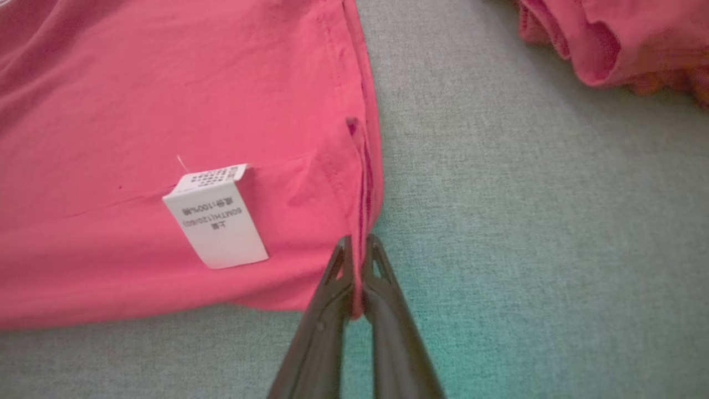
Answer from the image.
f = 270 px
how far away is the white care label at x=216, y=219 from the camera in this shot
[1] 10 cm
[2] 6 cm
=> [1] 10 cm
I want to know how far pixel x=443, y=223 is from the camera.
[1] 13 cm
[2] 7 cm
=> [1] 13 cm
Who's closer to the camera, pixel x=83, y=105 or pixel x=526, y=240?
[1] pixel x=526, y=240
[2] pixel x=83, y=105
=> [1] pixel x=526, y=240
